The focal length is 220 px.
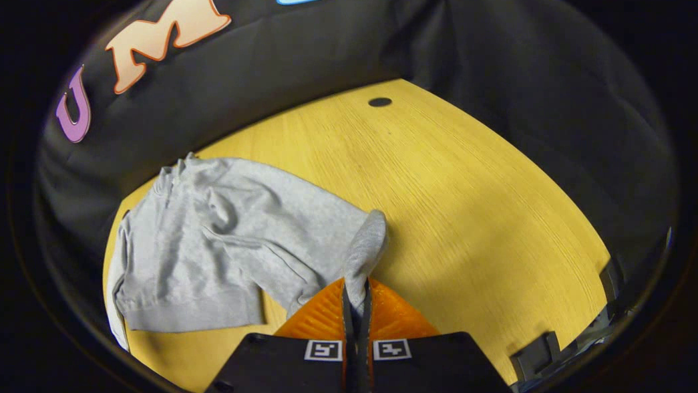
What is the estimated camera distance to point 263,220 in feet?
0.887

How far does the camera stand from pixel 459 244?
0.213m

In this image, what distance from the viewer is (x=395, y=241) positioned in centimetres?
23.6

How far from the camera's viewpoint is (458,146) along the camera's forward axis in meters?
0.311

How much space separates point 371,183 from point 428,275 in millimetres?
162

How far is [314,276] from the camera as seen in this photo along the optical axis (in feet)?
0.694

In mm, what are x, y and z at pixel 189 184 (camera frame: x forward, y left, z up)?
(356, 334, 26)

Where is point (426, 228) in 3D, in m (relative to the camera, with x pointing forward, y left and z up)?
(0.237, -0.091, -0.043)

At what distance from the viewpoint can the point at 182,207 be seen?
33.0 cm

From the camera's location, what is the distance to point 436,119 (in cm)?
37.4

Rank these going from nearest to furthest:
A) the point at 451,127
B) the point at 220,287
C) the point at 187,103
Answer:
1. the point at 220,287
2. the point at 451,127
3. the point at 187,103

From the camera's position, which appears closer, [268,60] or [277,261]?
[277,261]

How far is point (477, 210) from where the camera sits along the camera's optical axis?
0.234 m

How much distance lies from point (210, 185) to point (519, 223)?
491 mm

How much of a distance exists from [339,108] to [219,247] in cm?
42.1

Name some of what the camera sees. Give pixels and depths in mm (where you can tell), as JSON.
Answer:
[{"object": "yellow wooden worktop", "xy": [463, 202], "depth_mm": 246}, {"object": "grey sweatshirt", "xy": [224, 248], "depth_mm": 259}, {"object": "sleeve", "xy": [365, 248]}, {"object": "black cloth wall", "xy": [496, 48]}]

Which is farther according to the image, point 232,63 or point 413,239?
point 232,63

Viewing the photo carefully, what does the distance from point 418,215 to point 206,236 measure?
307 mm
